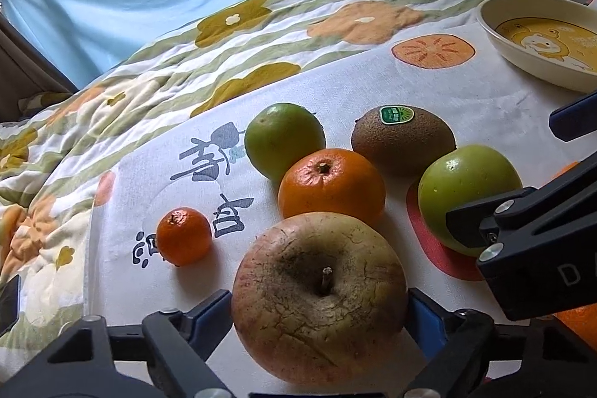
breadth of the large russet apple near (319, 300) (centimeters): 6.3
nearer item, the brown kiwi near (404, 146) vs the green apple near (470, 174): green apple
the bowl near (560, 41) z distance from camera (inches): 11.0
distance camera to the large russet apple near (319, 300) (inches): 4.6
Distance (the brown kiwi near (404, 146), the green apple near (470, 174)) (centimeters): 5.5
